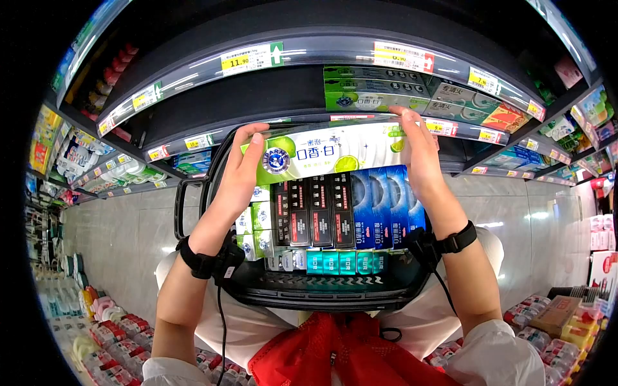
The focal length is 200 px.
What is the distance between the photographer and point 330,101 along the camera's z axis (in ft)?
1.205

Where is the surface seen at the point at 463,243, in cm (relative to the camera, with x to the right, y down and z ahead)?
(17.5, 4.7, 20.9)

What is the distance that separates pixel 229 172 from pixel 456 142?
822 mm

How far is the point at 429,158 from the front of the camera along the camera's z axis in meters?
0.201

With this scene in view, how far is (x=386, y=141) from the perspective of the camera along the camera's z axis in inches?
8.76

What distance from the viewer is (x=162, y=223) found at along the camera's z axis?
77.6 cm

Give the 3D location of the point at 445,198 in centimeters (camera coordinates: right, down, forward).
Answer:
(14.3, -1.0, 20.9)

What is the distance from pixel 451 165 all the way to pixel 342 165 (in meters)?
0.714

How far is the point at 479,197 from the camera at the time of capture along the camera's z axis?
78.2 cm

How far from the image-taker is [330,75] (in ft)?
1.125

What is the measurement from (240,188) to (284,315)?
68.2 cm

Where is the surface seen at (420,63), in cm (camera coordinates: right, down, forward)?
(13.8, -21.2, 21.1)

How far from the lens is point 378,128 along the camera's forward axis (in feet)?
0.699

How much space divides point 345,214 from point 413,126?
20.6 cm

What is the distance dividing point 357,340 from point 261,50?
1.613ft

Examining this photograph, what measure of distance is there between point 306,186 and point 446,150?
2.257 ft

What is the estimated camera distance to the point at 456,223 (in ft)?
0.693

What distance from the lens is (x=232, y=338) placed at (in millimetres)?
273
